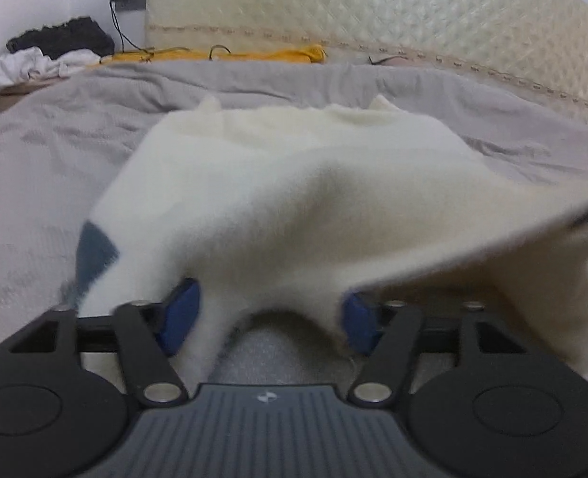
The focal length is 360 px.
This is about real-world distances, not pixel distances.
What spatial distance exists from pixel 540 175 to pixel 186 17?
3.518ft

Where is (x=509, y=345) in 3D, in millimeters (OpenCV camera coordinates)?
(54, 28, 76)

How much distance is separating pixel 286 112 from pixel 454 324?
0.56 m

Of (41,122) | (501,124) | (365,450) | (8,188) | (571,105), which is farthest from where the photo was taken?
(571,105)

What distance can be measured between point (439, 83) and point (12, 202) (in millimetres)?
791

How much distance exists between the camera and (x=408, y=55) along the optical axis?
910mm

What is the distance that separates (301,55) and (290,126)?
482mm

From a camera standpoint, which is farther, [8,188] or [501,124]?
[501,124]

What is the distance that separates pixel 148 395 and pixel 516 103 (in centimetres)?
87.1

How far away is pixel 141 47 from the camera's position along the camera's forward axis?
1048mm

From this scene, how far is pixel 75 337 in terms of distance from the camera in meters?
0.07

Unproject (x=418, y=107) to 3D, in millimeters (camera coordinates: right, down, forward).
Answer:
(264, -268, 681)

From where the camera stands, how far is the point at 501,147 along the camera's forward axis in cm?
63.8

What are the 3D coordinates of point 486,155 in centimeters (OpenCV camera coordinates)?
(38.6, -15.6, 62.5)

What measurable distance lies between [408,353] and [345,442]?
0.101 ft

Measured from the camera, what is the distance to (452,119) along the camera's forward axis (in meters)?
0.66

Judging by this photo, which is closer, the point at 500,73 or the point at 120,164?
the point at 120,164

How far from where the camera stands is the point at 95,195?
352 mm

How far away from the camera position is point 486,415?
0.05m

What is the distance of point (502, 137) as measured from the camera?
652 mm

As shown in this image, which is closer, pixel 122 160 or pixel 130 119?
pixel 122 160

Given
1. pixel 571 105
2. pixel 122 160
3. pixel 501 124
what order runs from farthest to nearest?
pixel 571 105 → pixel 501 124 → pixel 122 160

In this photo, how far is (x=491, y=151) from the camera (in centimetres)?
63.5
